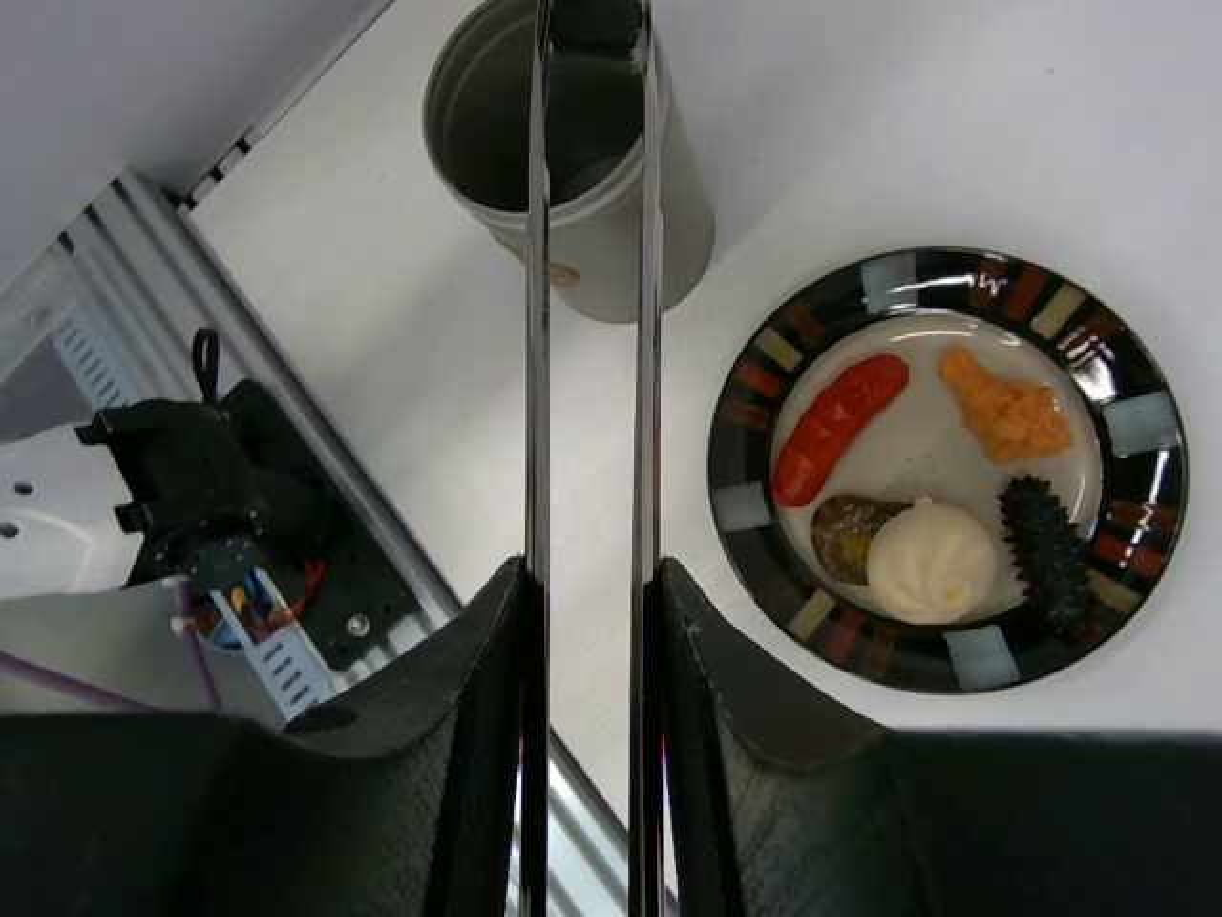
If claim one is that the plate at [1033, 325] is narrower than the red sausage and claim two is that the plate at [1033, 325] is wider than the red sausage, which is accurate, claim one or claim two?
Claim two.
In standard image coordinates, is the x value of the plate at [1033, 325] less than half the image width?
No.
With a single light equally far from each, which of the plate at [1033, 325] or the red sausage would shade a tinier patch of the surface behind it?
The red sausage.
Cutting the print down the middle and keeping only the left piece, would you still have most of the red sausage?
No.
